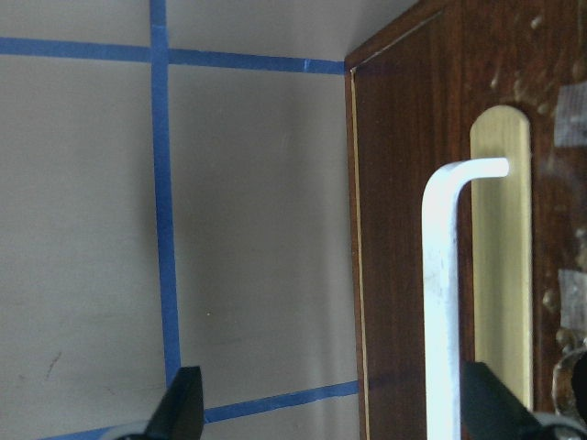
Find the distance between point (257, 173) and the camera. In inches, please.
The camera is 11.6 inches from point (257, 173).

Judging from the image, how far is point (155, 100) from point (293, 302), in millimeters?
approx 165 millimeters

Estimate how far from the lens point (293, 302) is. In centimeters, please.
It's about 30.6 centimeters away.

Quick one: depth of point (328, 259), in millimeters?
It's about 314 millimeters away.

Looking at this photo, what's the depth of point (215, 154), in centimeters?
Its depth is about 28.5 centimeters.

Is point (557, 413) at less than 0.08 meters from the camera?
no

